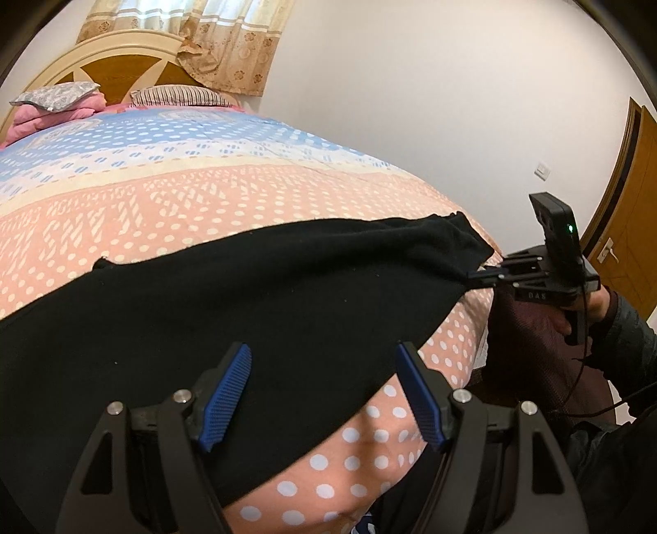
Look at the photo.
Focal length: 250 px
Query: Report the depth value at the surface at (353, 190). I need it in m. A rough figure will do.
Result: 0.39 m
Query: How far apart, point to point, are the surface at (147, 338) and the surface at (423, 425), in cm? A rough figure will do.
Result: 14 cm
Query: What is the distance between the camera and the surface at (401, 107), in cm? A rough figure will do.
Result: 129 cm
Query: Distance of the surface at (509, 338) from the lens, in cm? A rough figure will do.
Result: 32 cm
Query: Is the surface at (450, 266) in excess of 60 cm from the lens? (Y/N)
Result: N
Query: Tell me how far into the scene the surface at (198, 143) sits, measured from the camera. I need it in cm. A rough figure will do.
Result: 45 cm
